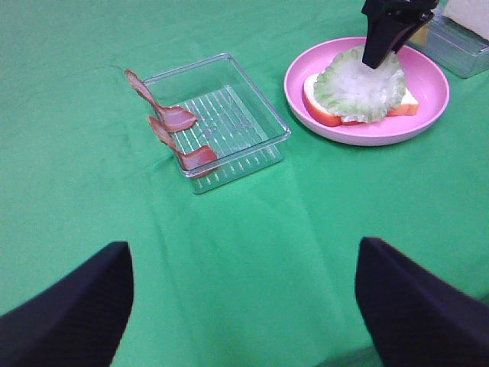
Distance from the claw tips to the bacon tray @ (245, 115) is estimated at 16.4 inches.
